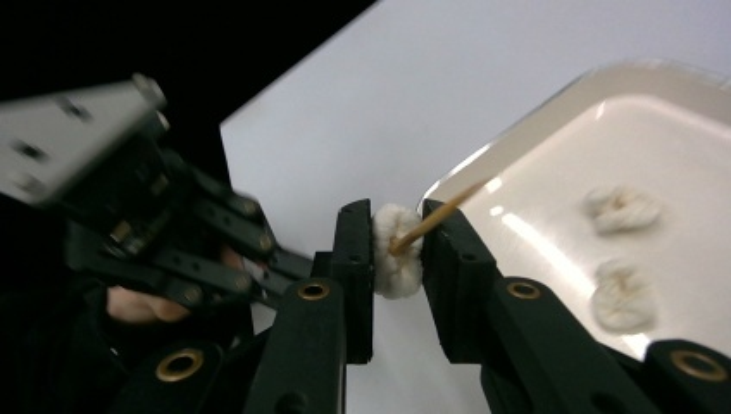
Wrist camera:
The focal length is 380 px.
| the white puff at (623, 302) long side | 0.029 m |
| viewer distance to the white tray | 0.189 m |
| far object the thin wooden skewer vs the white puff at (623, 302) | the white puff |
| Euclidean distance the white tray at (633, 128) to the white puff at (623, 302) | 0.095 m |
